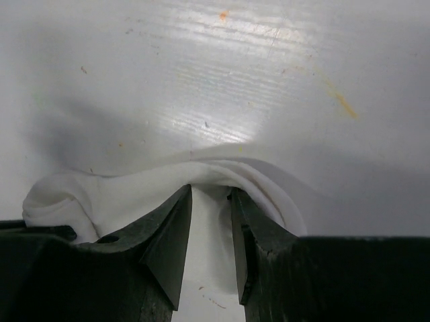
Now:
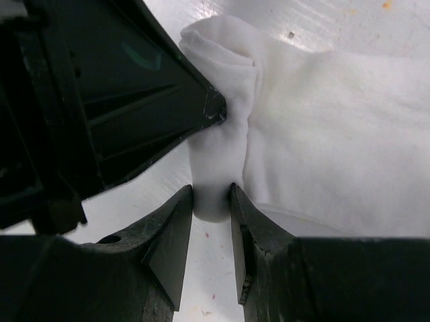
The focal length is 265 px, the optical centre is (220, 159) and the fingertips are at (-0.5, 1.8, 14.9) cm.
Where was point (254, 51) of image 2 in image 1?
[69, 191]
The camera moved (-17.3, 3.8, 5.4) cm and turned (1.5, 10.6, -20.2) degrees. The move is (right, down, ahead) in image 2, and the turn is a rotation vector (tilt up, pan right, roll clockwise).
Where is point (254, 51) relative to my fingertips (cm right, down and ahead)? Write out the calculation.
In image 1: (69, 191)
Lens distortion: small
Corrected for the turn = (69, 191) rotated by (-1.5, -10.6, 20.2) degrees = (-7, 132)
Shift in x = -7 − 254 = -261 px
Pixels from centre = -7 − 220 = -227 px
Depth = (focal length × move right − pixels from centre × move ahead) / shift = (265 × (-17.3) − (-227) × 5.4) / (-261) = (-4584.5 − (-1225.8)) / (-261) = -3358.7 / (-261) = 12.9 cm
Right of the camera = (x − centre x) × depth / focal length = (254 − 220) × 12.9 / 265 = 1.7 cm
Down from the camera = (y − centre y) × depth / focal length = (51 − 159) × 12.9 / 265 = -5.3 cm
From the fingertips = (right, down, depth) − fingertips = (1.7, -5.3, 12.9) − (-0.5, 1.8, 14.9) = (2.2, -7.1, -2.0) cm
Between the fingers? no
